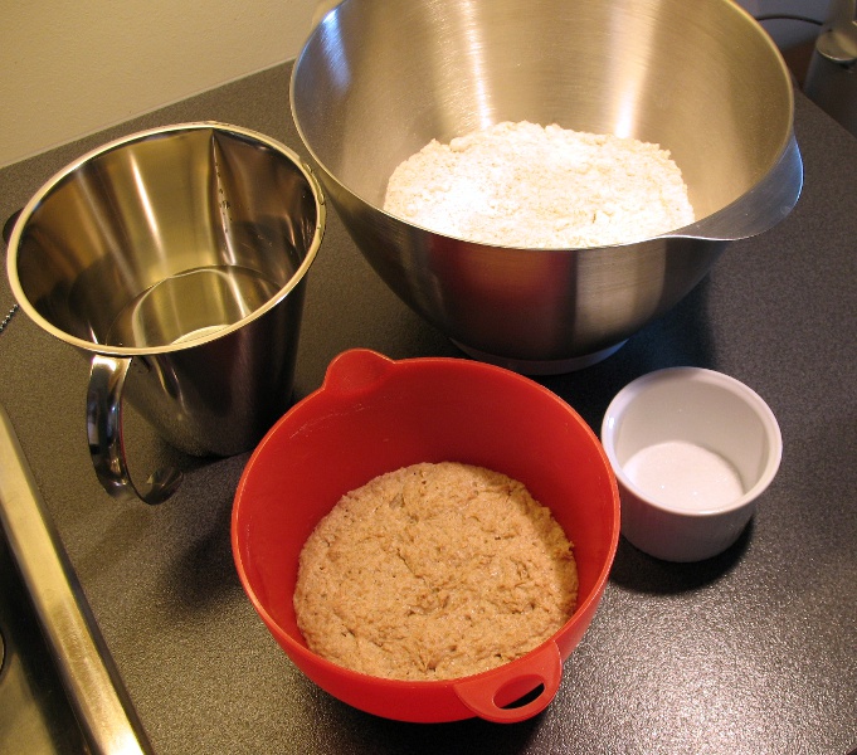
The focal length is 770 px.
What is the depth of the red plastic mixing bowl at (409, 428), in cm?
60.5
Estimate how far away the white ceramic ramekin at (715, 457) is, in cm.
63.7
